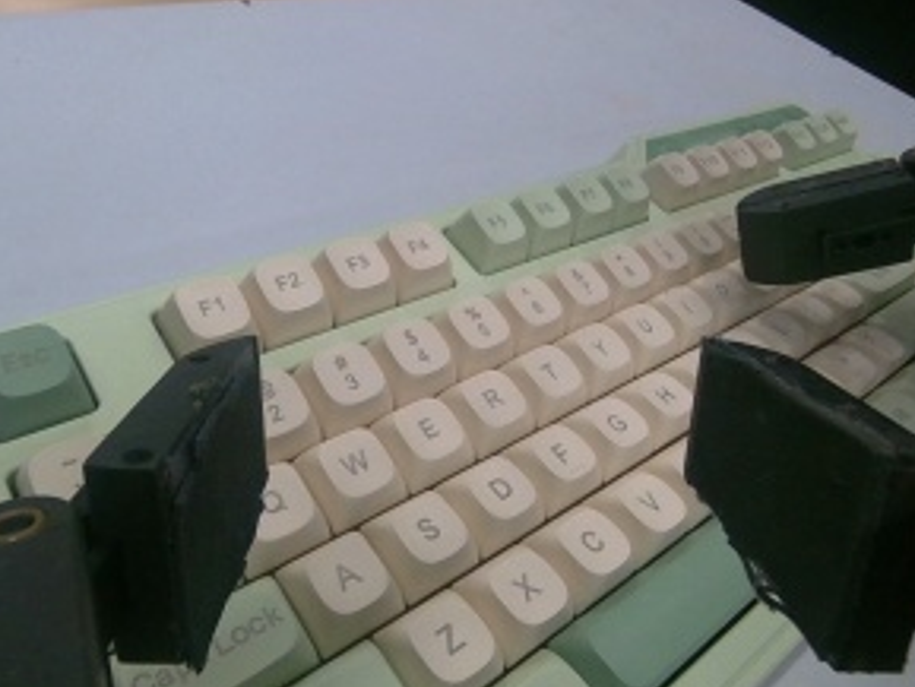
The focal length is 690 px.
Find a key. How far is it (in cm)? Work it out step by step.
Position in the image: (438, 647)
Edges: (402, 680), (486, 628)
Span in the image = √((486 − 402)² + (680 − 628)²) = 99 px
Real span ≈ 1.7 cm
Distance = focal length × real span ÷ span in the image = 690 × 1.7 ÷ 99 = 11.8 cm
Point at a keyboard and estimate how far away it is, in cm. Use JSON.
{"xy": [495, 596], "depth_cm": 12.7}
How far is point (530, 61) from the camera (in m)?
0.37
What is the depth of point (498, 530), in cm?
13.7
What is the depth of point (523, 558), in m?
0.13
